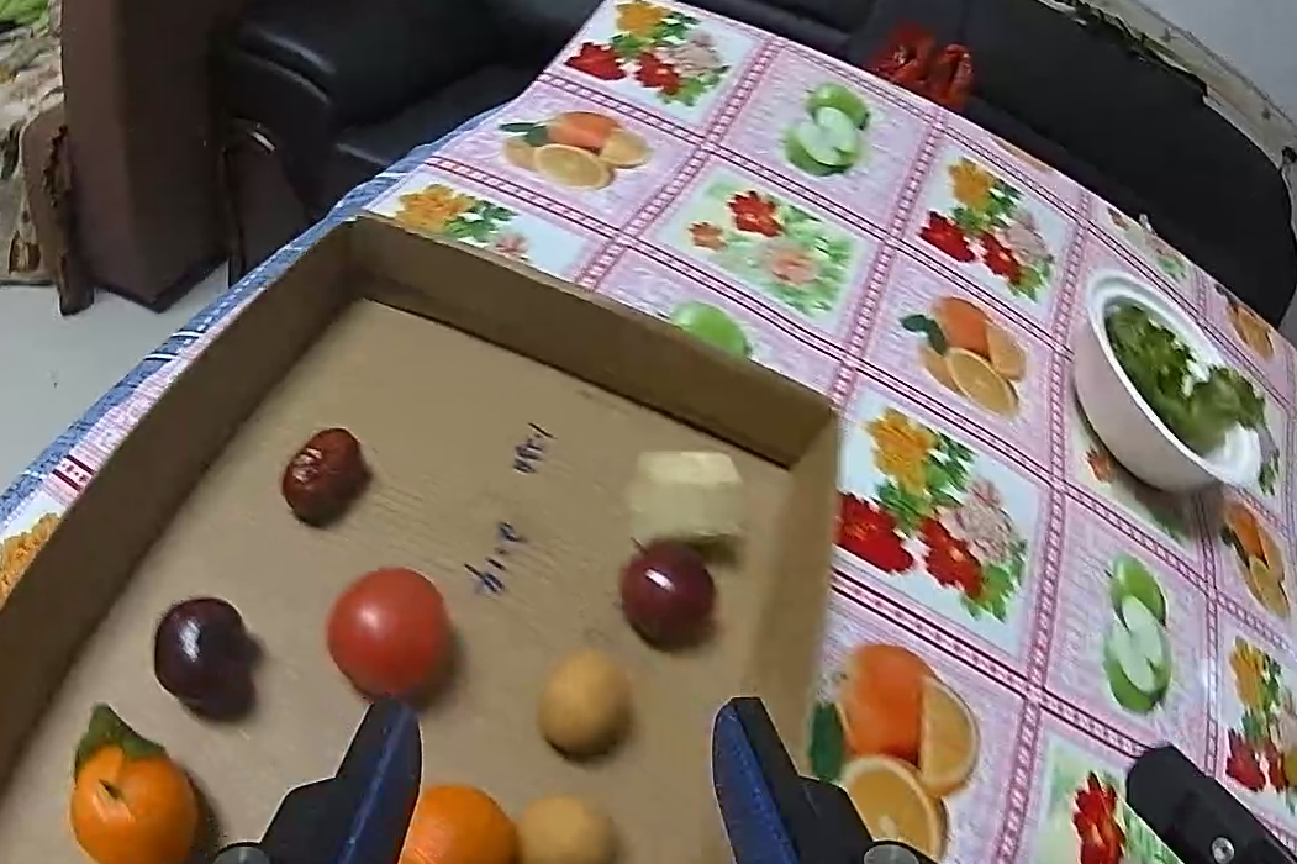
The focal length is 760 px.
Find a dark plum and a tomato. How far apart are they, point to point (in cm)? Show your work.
Dark plum: pixel (203, 651), depth ≈ 18.1 cm
Tomato: pixel (390, 635), depth ≈ 19.0 cm
Offset in the image plane ≈ 5.0 cm
Depth offset = 19.0 - 18.1 = 0.9 cm
Total distance = sqrt(offset in the image plane^2 + depth offset^2) = sqrt(5.0^2 + 0.9^2) = 5.1 cm
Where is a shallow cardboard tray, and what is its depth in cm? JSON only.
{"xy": [579, 305], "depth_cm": 27.0}
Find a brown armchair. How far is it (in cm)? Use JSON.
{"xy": [172, 21], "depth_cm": 89.8}
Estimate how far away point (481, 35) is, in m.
1.23
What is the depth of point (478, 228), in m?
0.34
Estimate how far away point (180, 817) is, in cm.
15.8
